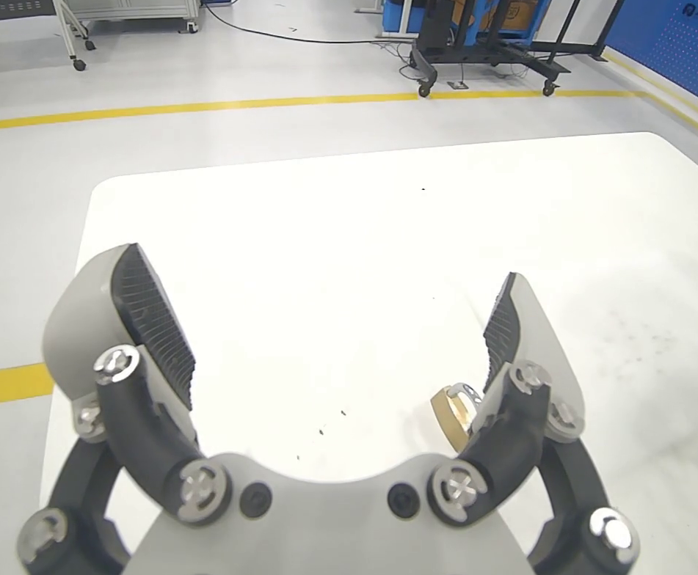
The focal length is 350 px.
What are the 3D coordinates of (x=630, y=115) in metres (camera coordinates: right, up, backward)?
(2.057, 1.246, -2.419)

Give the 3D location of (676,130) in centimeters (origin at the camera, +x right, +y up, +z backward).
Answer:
(237.4, 112.6, -237.1)

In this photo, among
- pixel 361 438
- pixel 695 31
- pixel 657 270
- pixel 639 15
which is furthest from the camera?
pixel 639 15

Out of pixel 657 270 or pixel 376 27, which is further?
pixel 376 27

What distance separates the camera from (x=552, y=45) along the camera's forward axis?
293.9cm

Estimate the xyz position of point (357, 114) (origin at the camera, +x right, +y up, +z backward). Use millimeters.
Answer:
(56, 1064, -2082)

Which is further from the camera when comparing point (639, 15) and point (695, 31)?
point (639, 15)

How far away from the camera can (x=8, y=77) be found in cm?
193.1

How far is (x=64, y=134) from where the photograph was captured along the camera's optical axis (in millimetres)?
1655

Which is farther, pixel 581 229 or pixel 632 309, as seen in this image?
pixel 581 229

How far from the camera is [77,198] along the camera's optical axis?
4.652 feet

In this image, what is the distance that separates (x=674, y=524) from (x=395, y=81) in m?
2.71

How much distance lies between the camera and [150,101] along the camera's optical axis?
6.317 feet

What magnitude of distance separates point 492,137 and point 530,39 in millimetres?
1527

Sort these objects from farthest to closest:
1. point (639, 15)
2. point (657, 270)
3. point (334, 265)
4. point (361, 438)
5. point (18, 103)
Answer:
1. point (639, 15)
2. point (18, 103)
3. point (657, 270)
4. point (334, 265)
5. point (361, 438)

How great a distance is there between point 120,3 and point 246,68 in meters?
1.27

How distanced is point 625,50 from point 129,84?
13.008 feet

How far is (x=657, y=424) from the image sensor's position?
32.4 centimetres

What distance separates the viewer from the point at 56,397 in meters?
0.27

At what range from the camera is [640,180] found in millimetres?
559

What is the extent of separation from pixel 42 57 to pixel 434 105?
2714 mm

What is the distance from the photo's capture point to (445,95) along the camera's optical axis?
2.32 m

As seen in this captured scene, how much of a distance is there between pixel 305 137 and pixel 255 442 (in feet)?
6.15
